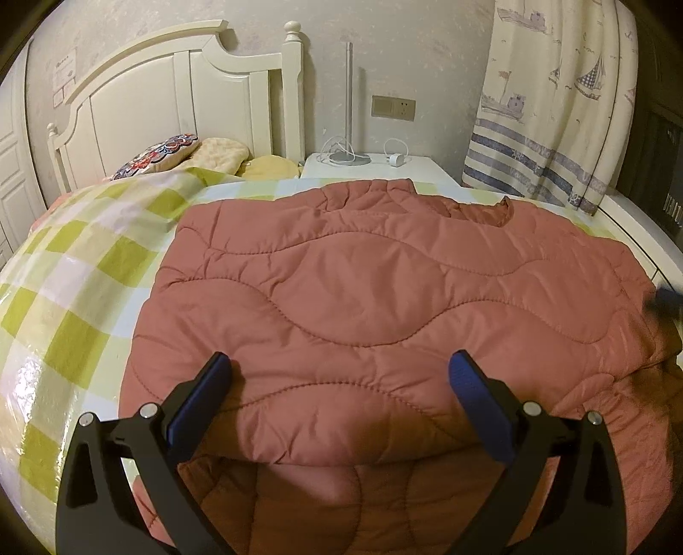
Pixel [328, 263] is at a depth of 14.9 cm.
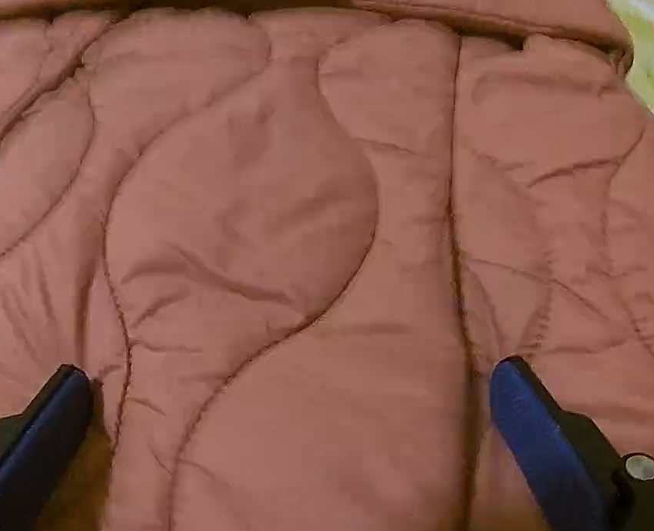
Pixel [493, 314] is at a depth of 11.6 cm.
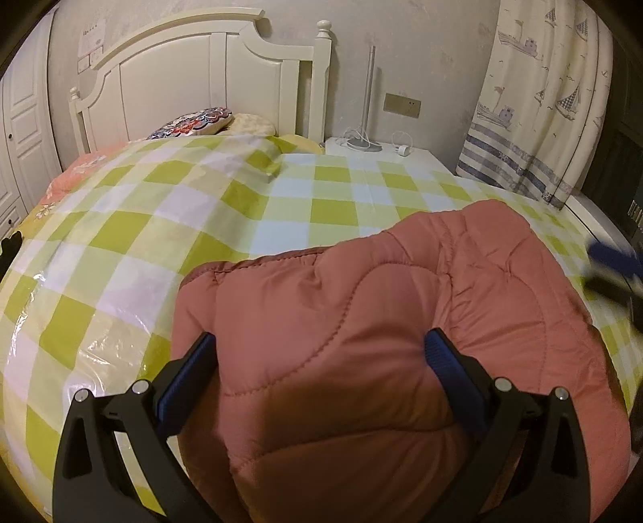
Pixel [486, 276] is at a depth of 12.5 cm.
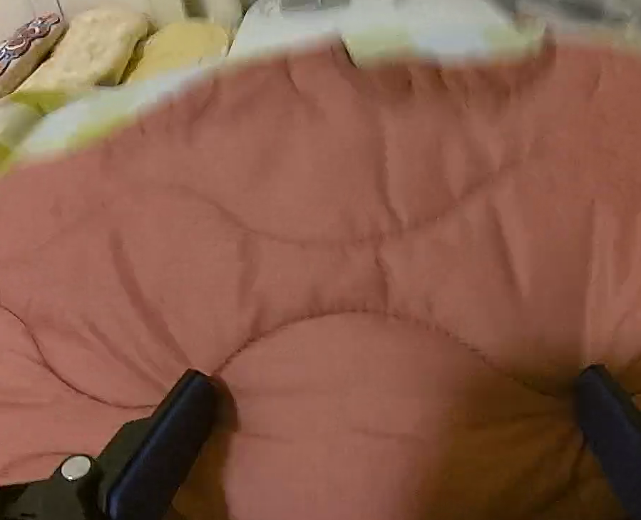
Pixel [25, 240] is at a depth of 16.7 cm.
